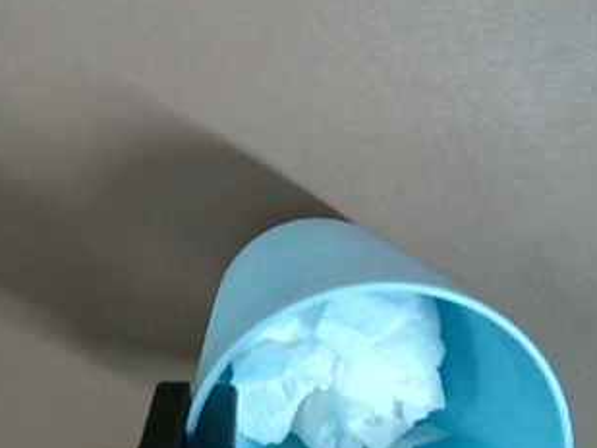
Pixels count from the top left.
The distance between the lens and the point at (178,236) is 20.9 cm.
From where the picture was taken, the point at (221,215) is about 20.9 cm away.
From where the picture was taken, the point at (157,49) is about 19.0 cm away.
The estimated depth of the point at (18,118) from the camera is 19.0 cm.
